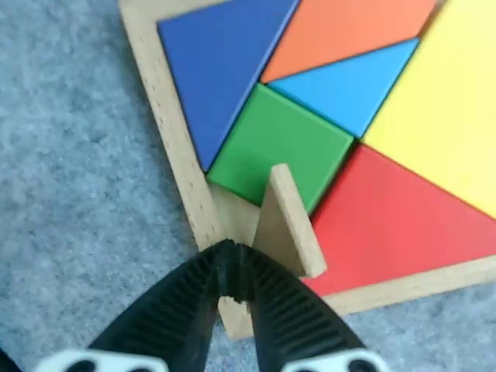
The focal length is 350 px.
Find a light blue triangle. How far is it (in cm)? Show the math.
Pixel: (349, 84)
Endpoints: (342, 60), (364, 132)
Size in pixels = sqrt((364 - 342)**2 + (132 - 60)**2) = 75 px
True size ~ 2.3 cm
Depth = focal length * true size / size in pixels = 350 * 2.3 / 75 = 10.7 cm
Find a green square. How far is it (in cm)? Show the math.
Pixel: (278, 142)
Endpoints: (231, 130), (329, 184)
Size in pixels = sqrt((329 - 231)**2 + (184 - 130)**2) = 112 px
True size ~ 3.6 cm
Depth = focal length * true size / size in pixels = 350 * 3.6 / 112 = 11.2 cm
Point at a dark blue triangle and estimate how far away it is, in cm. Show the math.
Pixel: (217, 62)
Endpoints: (160, 37), (253, 86)
Size in pixels = sqrt((253 - 160)**2 + (86 - 37)**2) = 105 px
True size ~ 3.1 cm
Depth = focal length * true size / size in pixels = 350 * 3.1 / 105 = 10.3 cm
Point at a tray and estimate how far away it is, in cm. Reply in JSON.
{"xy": [177, 151], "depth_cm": 11.3}
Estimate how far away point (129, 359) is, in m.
0.073
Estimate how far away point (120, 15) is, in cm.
11.2
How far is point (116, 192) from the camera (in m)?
0.124
